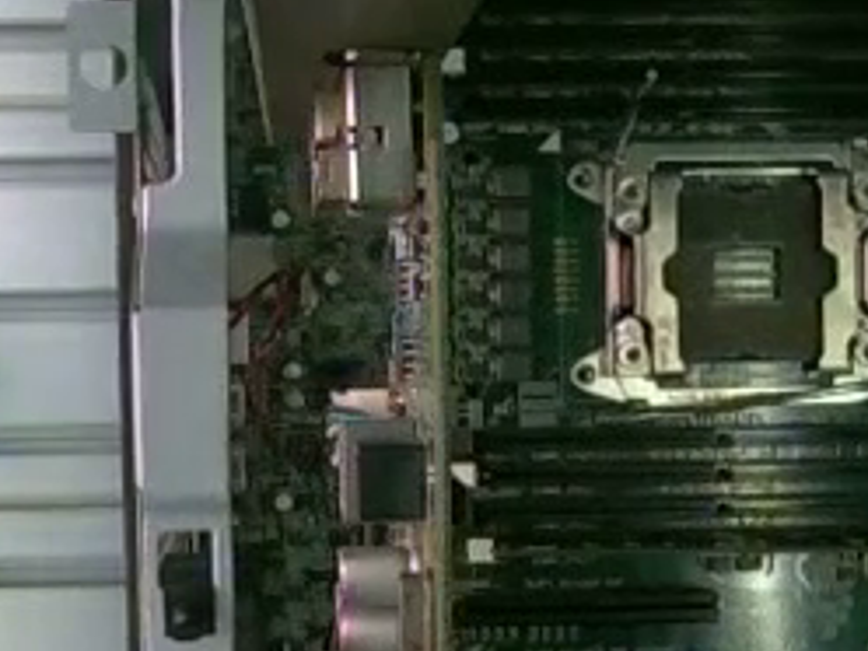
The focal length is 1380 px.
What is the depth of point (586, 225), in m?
0.396
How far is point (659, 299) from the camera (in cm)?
39.3
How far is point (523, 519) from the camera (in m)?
0.398
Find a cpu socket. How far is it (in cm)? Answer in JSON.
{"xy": [750, 250], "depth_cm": 39.6}
